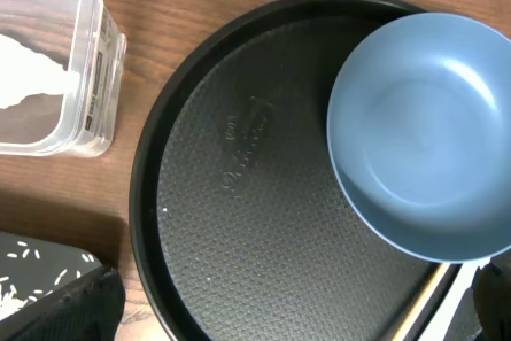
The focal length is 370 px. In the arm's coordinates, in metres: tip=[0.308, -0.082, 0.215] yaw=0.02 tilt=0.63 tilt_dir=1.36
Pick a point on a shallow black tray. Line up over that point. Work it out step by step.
Shallow black tray: pixel (257, 249)
Going straight down, the gripper lands at: (254, 231)
Error right in the picture: about 0.004 m
Error up in the picture: about -0.014 m
Picture right, in the arm's axes = (cos(yaw), sin(yaw)) = (cos(0.02), sin(0.02)) = (1.000, 0.020)
Picture up, in the arm's axes = (-sin(yaw), cos(yaw)) = (-0.020, 1.000)
Move = error right * picture right + error up * picture up = 0.004 * (1.000, 0.020) + (-0.014) * (-0.020, 1.000) = (0.004, -0.014) m
Goal = tip + move = (0.308, -0.082) + (0.004, -0.014) = (0.312, -0.096) m
Length of the move = sqrt(0.004^2 + (-0.014)^2) = 0.015 m
Already lined up (within 0.02 m)? 0.015 < 0.02, so yes
